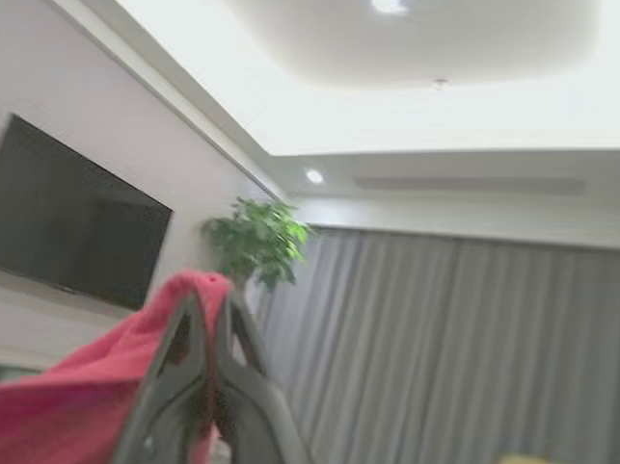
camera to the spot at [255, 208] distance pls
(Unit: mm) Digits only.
3411
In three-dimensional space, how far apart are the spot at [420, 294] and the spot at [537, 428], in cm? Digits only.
110.1
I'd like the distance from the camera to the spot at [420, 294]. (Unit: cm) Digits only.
370.9
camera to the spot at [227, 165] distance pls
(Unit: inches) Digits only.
140.9
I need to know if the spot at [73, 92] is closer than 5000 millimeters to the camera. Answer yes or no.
Yes.
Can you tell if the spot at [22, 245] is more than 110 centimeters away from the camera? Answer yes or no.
Yes.
